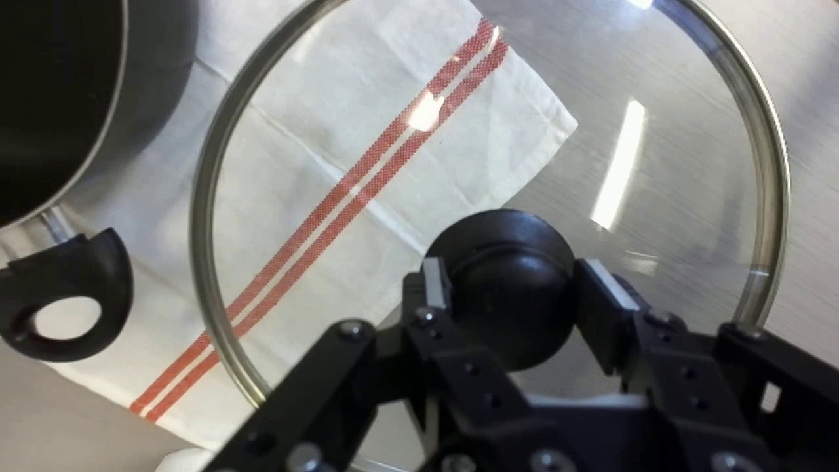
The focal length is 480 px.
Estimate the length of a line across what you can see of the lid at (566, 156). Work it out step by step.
Real span ≈ 24.5 cm
Edges: (191, 217), (778, 123)
Span in pixels = √((778 − 191)² + (217 − 123)²) = 594 px
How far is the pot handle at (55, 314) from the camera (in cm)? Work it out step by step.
Real span ≈ 7.0 cm
Edges: (40, 359), (84, 235)
Span in pixels = √((84 − 40)² + (359 − 235)²) = 132 px
Distance = focal length × real span / span in pixels = 480 × 7.0 / 132 = 25.5 cm
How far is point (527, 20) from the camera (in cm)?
28.7
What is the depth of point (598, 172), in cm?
32.2
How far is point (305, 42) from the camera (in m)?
0.290
